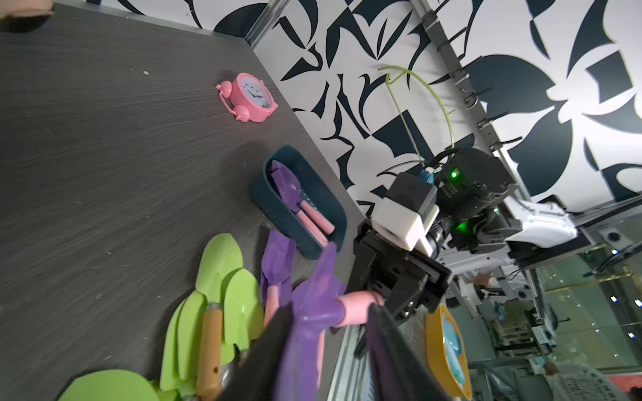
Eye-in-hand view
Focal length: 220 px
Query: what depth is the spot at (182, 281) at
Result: The camera is 0.29 meters from the spot at (182, 281).
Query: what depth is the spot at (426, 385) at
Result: The camera is 0.06 meters from the spot at (426, 385).
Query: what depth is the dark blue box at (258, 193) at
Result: The camera is 0.42 meters from the dark blue box at (258, 193).
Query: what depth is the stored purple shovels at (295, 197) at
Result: The camera is 0.53 meters from the stored purple shovels at (295, 197).
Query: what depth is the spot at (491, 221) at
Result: The camera is 0.27 meters from the spot at (491, 221).
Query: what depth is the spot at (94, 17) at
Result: The camera is 0.36 meters from the spot at (94, 17).
